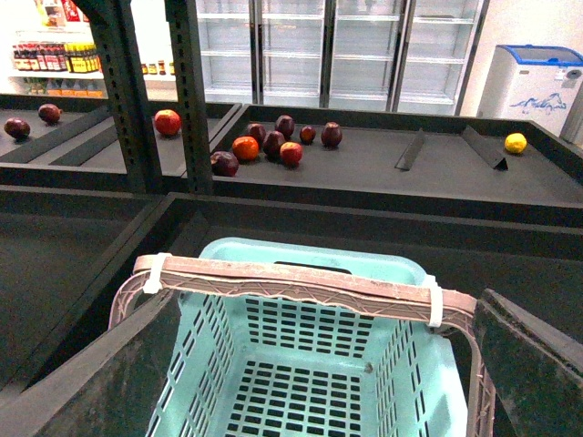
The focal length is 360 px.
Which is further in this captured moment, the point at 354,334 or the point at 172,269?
the point at 354,334

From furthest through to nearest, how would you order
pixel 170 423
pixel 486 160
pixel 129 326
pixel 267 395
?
pixel 486 160 → pixel 267 395 → pixel 170 423 → pixel 129 326

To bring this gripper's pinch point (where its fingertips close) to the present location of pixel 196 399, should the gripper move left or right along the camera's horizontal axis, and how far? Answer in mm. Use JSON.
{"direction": "left", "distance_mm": 120}

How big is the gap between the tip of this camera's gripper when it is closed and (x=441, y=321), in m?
0.191

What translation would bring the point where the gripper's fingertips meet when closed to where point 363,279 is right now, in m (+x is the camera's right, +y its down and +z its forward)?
(0.043, 0.023, 0.165)

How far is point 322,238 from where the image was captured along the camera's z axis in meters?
0.838

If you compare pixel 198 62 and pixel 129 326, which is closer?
pixel 129 326

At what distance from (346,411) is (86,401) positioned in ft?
1.608

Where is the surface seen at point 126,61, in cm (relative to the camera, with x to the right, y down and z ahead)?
(-34.1, -33.4, 74.6)

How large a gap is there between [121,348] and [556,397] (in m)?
0.089

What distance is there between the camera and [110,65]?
72.9 cm

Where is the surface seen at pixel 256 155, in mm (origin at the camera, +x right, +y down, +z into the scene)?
(-117, -230, 1238)

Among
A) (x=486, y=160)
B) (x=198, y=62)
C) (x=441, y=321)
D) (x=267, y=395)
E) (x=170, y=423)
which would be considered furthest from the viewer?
(x=486, y=160)

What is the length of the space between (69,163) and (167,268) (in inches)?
45.41

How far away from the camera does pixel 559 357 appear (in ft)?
0.230

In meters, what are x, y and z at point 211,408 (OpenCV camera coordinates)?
(-0.101, 0.236, 0.460)

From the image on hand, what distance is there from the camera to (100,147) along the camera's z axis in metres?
1.352

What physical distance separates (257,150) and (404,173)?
49.5 cm

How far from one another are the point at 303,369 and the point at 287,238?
344mm

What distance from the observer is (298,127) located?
155.7cm

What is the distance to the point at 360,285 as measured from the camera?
0.863 feet

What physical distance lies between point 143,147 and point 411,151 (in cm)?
91.3

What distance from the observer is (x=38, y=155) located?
4.221 feet

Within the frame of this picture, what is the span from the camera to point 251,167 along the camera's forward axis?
1208 millimetres

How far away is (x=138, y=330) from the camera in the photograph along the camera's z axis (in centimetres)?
8.2

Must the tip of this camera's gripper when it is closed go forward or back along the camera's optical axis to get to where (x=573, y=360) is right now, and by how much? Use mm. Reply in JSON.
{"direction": "back", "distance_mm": 32}

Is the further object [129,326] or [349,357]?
[349,357]
